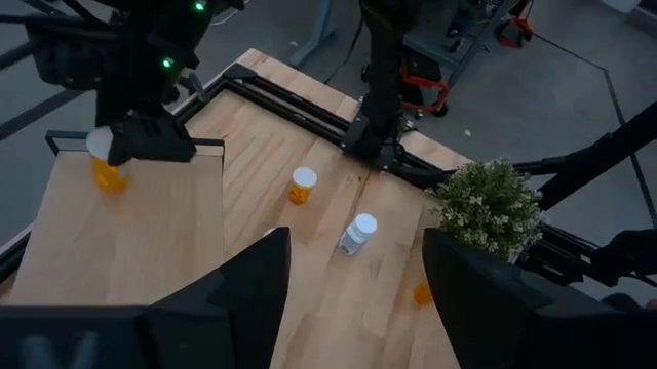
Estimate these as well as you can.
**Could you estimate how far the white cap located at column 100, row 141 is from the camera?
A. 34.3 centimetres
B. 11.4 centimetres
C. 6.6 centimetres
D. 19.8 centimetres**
A.

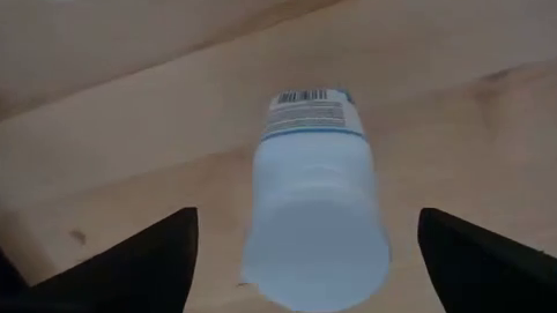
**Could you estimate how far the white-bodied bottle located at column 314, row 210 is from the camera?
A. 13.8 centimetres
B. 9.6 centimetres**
B.

